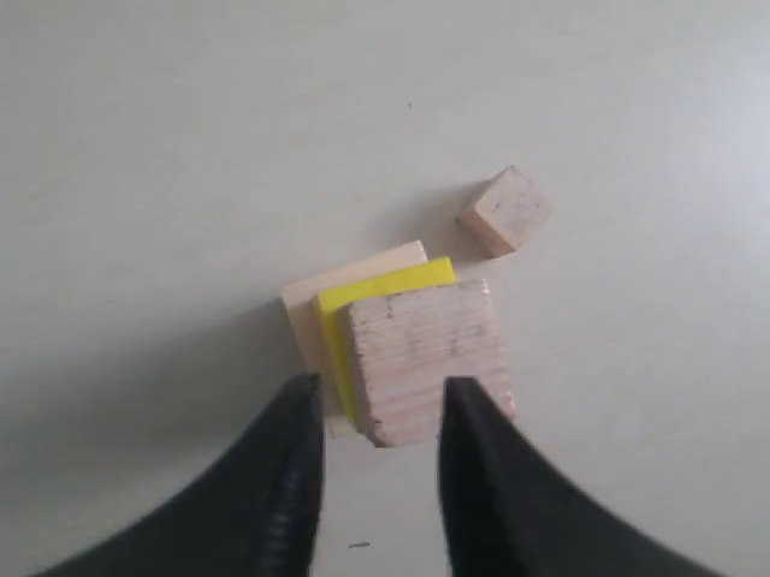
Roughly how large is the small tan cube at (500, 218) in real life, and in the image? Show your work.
Real size ≈ 5.0 cm
Opposite edges: (479, 241), (533, 185)
Size in the image = √((533 - 479)² + (241 - 185)²) = 78 px
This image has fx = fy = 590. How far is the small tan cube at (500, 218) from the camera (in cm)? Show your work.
Depth = focal length · real size / size in the image = 590 · 5.0 / 78 = 37.8 cm
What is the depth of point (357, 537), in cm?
37.1
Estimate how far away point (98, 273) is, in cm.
36.3
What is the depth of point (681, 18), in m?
0.445
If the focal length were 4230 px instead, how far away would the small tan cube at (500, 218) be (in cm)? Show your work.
Depth = focal length · real size / size in the image = 4230 · 5.0 / 78 = 271.2 cm
